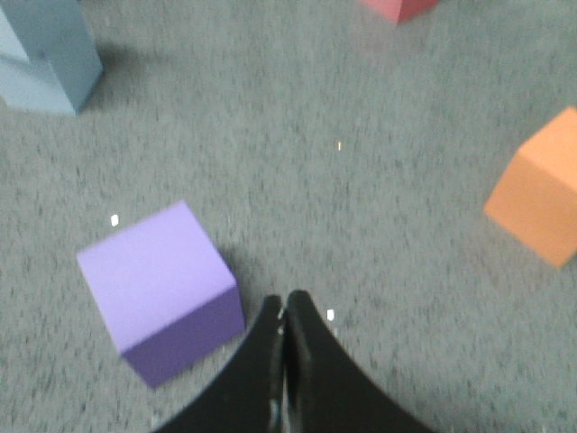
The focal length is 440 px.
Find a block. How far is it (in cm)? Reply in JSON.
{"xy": [163, 286], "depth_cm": 21.8}
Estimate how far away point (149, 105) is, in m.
0.380
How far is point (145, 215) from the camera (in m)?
0.314
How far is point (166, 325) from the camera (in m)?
0.208
